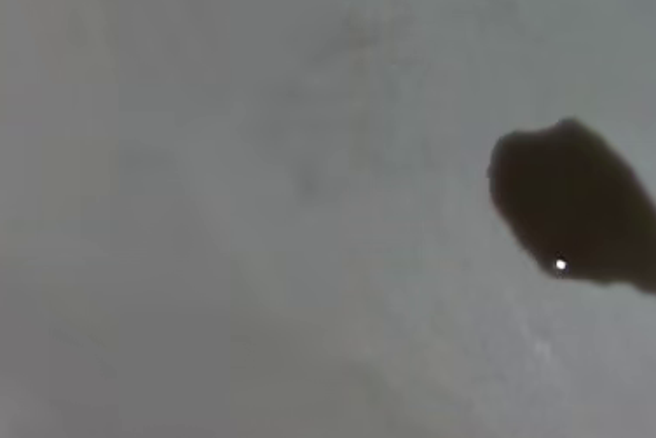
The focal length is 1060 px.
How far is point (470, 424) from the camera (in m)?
0.294
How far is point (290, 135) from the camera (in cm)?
32.4
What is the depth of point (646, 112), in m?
0.349
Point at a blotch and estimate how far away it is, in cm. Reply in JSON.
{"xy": [578, 206], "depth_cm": 32.9}
